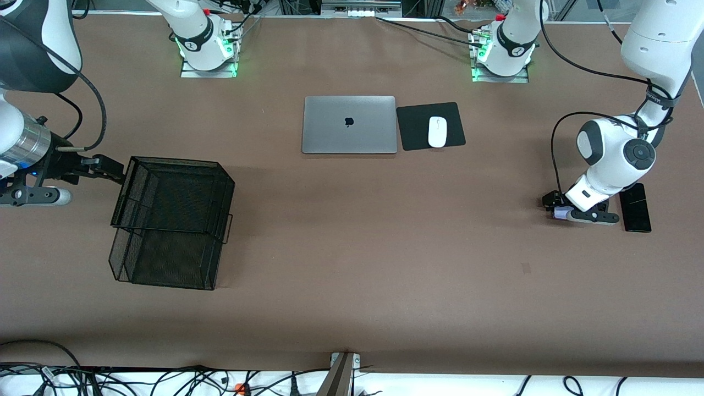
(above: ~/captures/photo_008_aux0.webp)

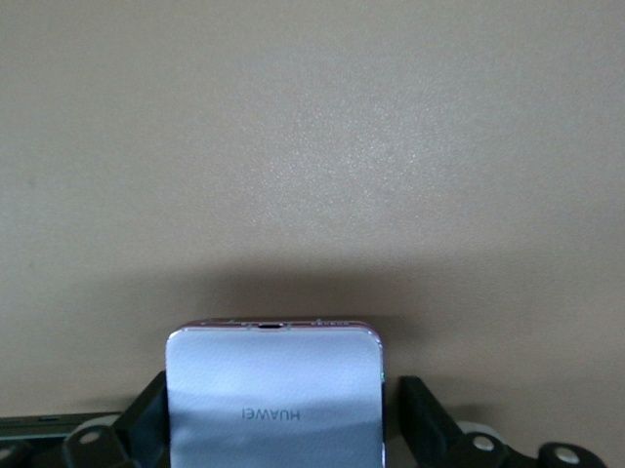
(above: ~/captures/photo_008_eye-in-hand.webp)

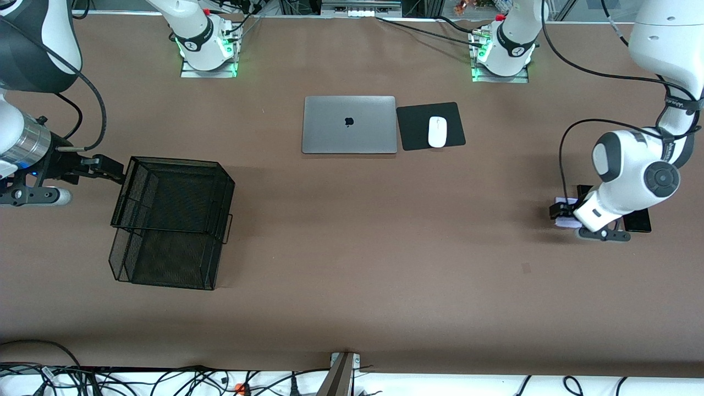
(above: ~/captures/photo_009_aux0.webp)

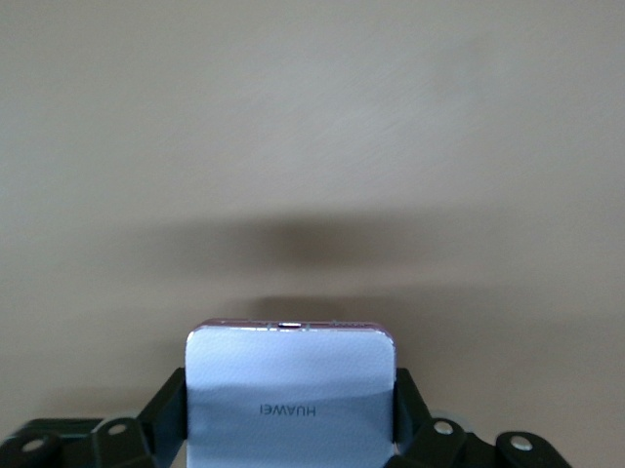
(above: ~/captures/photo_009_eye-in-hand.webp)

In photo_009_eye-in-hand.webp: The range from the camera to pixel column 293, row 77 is 184 mm.
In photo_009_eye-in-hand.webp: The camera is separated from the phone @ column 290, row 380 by 130 mm.
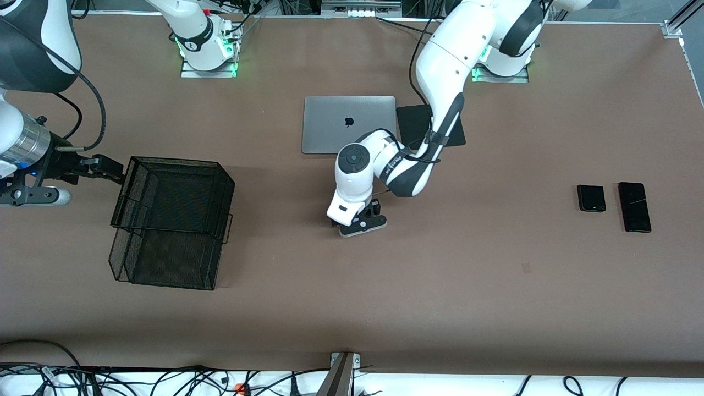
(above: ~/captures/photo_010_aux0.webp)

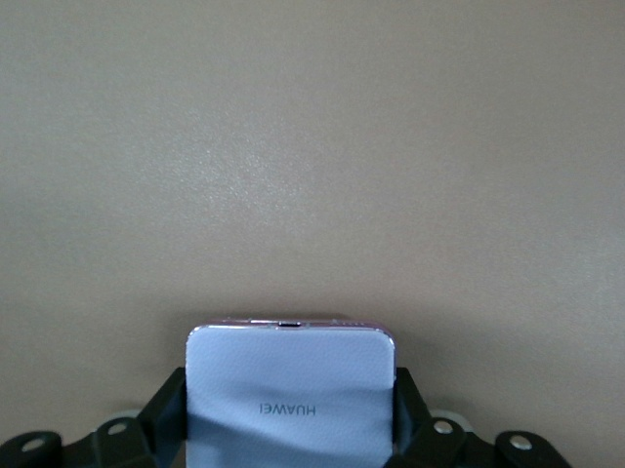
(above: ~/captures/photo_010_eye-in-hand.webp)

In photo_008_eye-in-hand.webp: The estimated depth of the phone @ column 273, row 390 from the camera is 124 mm.
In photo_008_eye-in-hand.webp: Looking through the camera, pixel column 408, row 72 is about 135 mm away.
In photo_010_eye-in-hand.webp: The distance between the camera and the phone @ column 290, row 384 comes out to 127 mm.
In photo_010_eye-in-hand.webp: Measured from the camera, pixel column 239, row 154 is 155 mm away.
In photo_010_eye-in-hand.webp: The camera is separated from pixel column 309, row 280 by 154 mm.
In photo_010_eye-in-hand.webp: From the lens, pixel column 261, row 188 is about 155 mm away.
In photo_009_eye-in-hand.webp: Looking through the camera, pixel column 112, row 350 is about 210 mm away.
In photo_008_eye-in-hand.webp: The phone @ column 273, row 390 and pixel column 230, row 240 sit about 55 mm from each other.
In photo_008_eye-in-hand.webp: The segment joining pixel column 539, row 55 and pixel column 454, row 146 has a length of 43 mm.
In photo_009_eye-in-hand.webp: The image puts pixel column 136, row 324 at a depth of 207 mm.
